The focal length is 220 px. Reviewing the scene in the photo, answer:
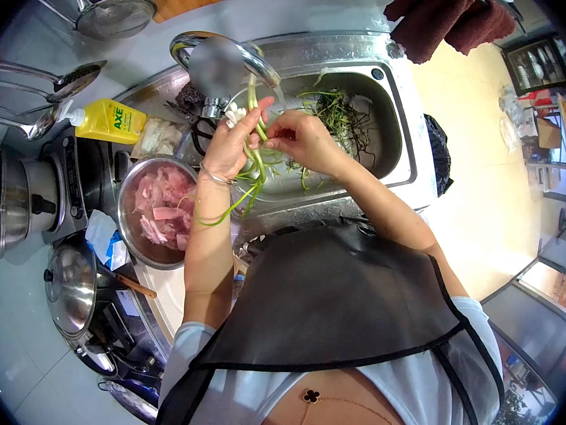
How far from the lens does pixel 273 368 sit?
6.15 inches

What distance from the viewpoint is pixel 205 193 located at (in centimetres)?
29.4

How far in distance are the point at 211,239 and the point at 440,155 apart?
1054mm

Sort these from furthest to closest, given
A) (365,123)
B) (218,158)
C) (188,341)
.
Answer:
(365,123)
(218,158)
(188,341)

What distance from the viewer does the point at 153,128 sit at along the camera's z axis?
1.476ft

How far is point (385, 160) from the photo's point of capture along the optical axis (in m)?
0.58

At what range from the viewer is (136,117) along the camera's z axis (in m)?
0.42

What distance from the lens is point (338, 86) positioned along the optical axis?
1.904ft

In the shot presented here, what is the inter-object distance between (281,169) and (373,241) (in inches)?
16.36

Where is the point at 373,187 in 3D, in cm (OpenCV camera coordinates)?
(12.2, -3.5, 27.3)

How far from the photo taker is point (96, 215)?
0.46 metres

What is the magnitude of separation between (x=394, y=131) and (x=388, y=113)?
56mm

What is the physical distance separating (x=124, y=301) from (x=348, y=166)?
0.77 metres

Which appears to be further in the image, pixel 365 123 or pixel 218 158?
pixel 365 123

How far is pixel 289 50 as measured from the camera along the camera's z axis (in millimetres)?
444

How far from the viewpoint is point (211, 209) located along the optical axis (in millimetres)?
302

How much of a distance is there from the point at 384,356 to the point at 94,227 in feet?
2.30

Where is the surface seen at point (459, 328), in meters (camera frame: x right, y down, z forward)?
(0.161, 0.103, 0.127)

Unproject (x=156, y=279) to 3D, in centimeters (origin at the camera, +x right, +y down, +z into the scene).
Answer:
(-43.9, 22.9, 63.5)

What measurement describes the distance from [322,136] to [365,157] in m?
0.45

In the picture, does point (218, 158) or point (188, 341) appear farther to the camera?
point (218, 158)

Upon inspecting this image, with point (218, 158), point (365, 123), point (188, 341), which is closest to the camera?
point (188, 341)
